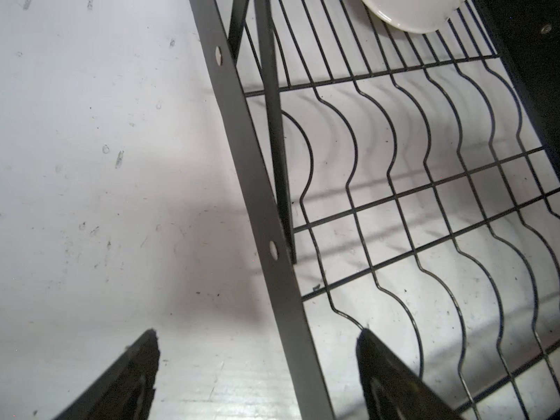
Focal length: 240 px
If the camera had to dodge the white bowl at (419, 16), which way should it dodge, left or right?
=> left
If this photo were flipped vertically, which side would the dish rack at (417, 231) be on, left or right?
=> right
